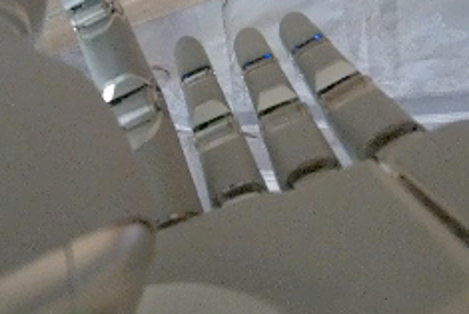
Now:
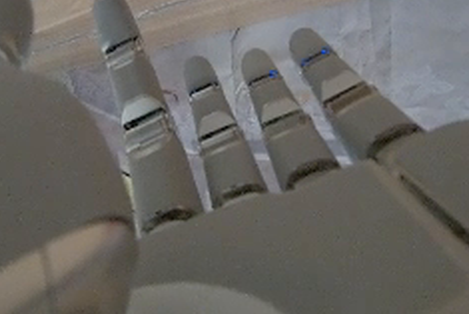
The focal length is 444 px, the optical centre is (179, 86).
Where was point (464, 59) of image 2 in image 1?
out of view
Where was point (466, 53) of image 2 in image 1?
out of view
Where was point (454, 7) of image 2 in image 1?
out of view
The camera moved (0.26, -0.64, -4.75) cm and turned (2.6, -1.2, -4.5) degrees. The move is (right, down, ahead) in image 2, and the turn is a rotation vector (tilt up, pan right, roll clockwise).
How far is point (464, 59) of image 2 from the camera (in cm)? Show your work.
Same point in image 1: out of view, so can't triangulate
Depth ≈ 51.8 cm
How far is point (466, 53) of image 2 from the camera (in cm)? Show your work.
Same point in image 1: out of view, so can't triangulate
Depth ≈ 51.8 cm
